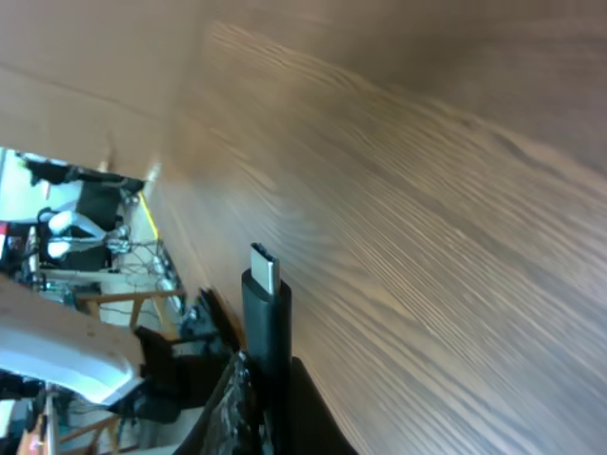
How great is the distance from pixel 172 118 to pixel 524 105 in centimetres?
74.3

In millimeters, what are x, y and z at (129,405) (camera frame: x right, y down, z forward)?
(-176, 180, 404)

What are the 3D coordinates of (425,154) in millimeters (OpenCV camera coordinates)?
(106, -64, 365)

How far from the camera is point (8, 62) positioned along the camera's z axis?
698mm

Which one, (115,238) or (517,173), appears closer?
(517,173)

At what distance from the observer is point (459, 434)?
0.306 meters

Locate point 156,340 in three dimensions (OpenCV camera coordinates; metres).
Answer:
(-0.160, 0.123, 0.437)

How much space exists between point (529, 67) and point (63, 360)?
43.9 centimetres

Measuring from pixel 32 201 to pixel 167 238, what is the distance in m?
3.916

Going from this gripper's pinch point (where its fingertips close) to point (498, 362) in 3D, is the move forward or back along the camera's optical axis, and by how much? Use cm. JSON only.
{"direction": "forward", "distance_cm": 19.9}

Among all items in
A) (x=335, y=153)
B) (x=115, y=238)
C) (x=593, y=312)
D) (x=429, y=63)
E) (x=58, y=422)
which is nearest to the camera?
(x=593, y=312)

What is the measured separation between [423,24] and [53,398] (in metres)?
1.833

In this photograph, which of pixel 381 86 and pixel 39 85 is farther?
pixel 39 85

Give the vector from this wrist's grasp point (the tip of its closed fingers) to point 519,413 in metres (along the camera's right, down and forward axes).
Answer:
(0.148, 0.089, 0.184)

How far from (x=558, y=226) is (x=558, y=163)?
0.141ft

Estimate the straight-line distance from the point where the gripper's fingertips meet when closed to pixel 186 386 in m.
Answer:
0.390

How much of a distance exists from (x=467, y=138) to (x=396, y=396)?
0.221 meters

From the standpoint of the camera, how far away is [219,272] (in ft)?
2.032

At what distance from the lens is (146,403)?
409 millimetres

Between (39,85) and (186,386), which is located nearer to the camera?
(186,386)

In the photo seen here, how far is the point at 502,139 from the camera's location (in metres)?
0.315

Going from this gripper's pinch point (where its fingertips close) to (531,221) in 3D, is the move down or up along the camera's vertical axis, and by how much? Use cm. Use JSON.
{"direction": "up", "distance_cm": 3.8}

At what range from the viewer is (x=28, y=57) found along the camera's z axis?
0.708 meters

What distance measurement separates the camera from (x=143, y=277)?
3530mm

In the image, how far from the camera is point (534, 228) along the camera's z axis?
289 millimetres

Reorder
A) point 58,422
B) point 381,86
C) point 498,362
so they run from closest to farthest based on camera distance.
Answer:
point 498,362, point 381,86, point 58,422

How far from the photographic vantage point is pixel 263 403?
0.257 ft
